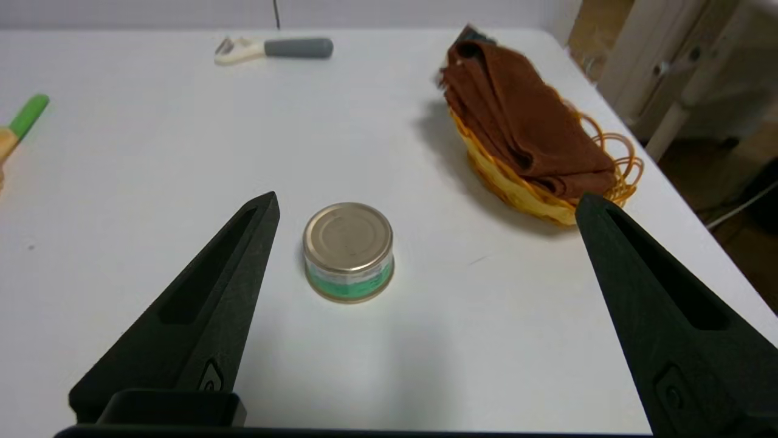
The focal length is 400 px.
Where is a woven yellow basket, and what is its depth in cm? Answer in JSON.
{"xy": [519, 193], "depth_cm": 29.6}
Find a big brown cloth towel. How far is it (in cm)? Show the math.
Pixel: (509, 107)
Edge pixels: (489, 153), (557, 94)
Span in the image = sqrt((557 - 489)**2 + (153 - 94)**2) = 90 px
Real span ~ 7.3 cm
Distance from the camera = focal length * real span / span in the image = 400 * 7.3 / 90 = 32.4 cm
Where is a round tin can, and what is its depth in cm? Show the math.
Pixel: (347, 236)
Edge pixels: (348, 202), (348, 302)
Span in the image = 302 - 202 = 100 px
Real span ~ 6.9 cm
Distance from the camera = focal length * real span / span in the image = 400 * 6.9 / 100 = 27.6 cm
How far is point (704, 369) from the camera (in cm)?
6.7
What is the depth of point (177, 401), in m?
0.06
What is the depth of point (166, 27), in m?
0.53
